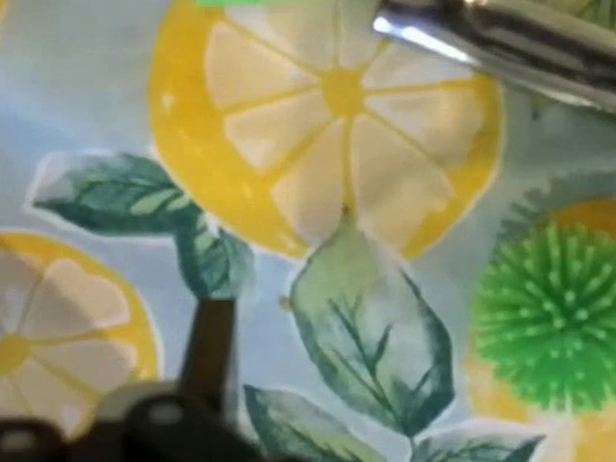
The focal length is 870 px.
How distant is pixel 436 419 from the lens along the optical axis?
21.9 cm

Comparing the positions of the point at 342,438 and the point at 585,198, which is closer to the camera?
the point at 585,198

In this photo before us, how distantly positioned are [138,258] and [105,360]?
3.3 centimetres

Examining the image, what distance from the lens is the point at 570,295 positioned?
199mm

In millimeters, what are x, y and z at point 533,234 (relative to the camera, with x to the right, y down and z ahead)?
(50, 1, 195)

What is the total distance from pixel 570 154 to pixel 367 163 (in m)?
0.044

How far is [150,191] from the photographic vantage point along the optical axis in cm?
20.9

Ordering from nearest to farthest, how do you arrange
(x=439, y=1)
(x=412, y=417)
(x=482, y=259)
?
(x=439, y=1), (x=482, y=259), (x=412, y=417)

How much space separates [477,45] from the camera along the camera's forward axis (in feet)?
0.591

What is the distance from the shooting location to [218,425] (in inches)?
4.56

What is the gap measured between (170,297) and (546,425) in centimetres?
9.8

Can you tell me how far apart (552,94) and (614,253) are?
39 mm

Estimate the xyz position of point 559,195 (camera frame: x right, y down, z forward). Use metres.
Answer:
(0.055, -0.008, 0.191)

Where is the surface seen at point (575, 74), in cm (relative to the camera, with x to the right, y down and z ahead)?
(5.4, -3.2, 17.8)

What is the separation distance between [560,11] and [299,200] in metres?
0.069

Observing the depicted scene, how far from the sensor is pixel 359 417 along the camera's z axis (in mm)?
223

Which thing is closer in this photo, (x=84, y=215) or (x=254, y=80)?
(x=254, y=80)

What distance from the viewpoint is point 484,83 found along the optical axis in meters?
0.185

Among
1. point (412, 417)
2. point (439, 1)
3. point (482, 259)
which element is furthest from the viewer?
point (412, 417)

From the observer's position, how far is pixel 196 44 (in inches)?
7.59

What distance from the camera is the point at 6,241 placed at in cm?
22.4

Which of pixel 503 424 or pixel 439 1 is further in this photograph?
pixel 503 424
